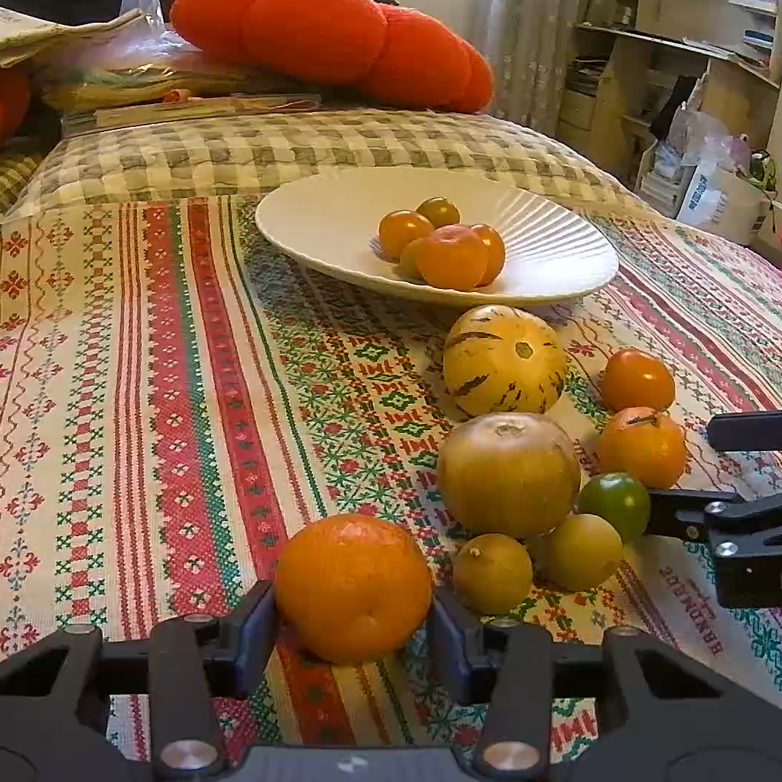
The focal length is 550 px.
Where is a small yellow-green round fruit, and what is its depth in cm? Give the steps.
Position in the image: (491, 569)
Opposite edges: (453, 574), (532, 574)
Size in pixels = 532 − 453 = 79 px
Physical size ≈ 2.4 cm
Distance from the camera = focal length × physical size ÷ size in pixels = 550 × 2.4 ÷ 79 = 16.7 cm
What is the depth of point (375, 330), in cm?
27.5
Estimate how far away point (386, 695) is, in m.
0.148
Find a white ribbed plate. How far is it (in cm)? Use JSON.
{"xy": [324, 218], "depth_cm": 31.9}
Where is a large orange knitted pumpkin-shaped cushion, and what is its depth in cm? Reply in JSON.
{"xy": [312, 29], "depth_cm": 36.1}
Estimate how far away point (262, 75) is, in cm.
46.0
